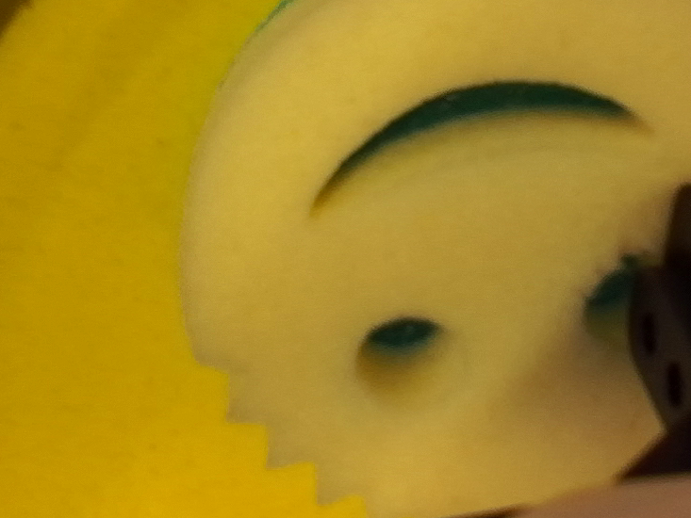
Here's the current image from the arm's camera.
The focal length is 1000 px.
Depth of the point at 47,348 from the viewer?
The depth is 19.0 centimetres.
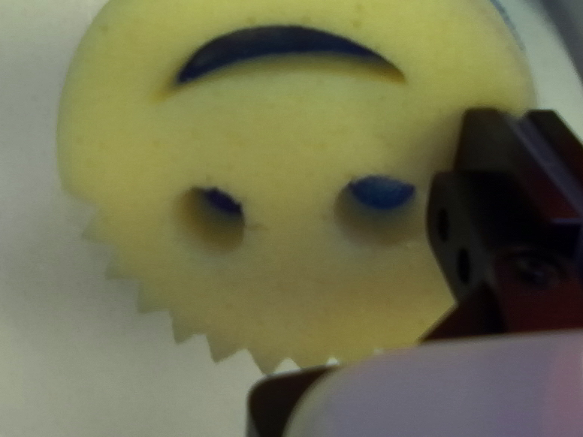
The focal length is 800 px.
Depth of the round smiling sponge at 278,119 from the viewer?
The depth is 15.8 centimetres.
